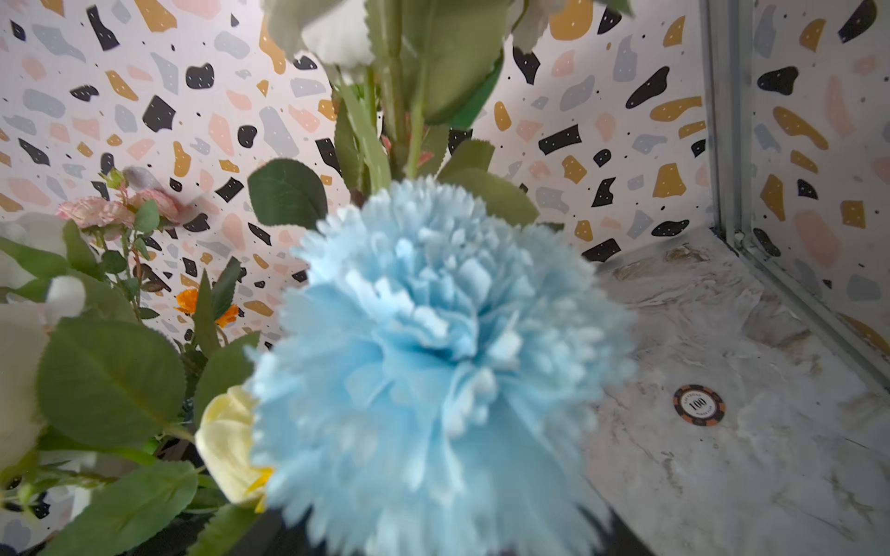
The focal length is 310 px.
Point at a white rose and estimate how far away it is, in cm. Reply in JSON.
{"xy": [322, 28], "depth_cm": 8.8}
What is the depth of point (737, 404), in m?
0.295
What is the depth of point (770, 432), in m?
0.271
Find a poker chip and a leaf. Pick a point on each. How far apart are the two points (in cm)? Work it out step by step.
Poker chip: pixel (700, 406), depth ≈ 30.7 cm
Leaf: pixel (109, 371), depth ≈ 12.7 cm
Gap in the image plane ≈ 40.2 cm
Depth gap = 30.7 - 12.7 = 18.0 cm
Straight-line distance = √(gap in the image plane² + depth gap²) = √(40.2² + 18.0²) = 44.0 cm
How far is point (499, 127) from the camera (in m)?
0.422
